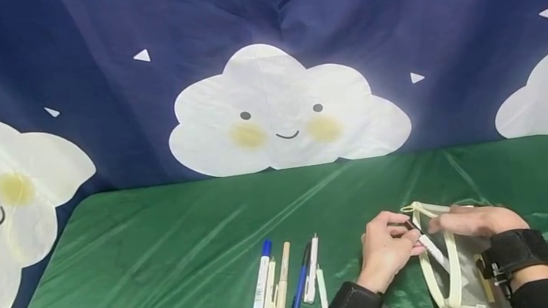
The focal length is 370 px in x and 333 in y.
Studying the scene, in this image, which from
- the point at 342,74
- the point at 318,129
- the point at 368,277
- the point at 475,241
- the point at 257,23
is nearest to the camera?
the point at 368,277

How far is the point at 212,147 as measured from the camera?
74.2 cm

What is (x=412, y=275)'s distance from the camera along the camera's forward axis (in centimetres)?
52.8

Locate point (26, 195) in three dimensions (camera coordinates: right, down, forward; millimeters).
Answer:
(-433, 85, 716)

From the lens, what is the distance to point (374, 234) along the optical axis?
1.603 feet

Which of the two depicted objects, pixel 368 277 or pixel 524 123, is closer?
pixel 368 277

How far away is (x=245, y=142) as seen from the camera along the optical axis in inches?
28.91

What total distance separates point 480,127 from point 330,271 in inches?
17.39

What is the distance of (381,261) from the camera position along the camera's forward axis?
0.448 m

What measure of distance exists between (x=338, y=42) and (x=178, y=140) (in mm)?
352

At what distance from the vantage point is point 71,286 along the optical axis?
63.9 cm

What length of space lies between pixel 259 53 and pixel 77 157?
462mm

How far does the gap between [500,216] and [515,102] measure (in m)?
0.351

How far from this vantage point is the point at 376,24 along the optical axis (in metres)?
0.577

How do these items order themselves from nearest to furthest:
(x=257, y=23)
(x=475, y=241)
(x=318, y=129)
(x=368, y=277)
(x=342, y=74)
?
(x=368, y=277) → (x=475, y=241) → (x=257, y=23) → (x=342, y=74) → (x=318, y=129)

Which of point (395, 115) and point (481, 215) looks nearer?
point (481, 215)

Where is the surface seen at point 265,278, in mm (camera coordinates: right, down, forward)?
(-13, 217, 572)

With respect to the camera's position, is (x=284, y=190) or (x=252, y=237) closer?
(x=252, y=237)

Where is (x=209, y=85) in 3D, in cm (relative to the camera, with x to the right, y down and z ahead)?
(-10.5, -12.7, 66.2)

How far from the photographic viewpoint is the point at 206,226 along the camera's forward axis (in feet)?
2.255

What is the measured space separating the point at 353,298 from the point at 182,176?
1.610ft

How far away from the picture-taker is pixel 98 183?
828mm

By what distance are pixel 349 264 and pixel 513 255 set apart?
0.247 m
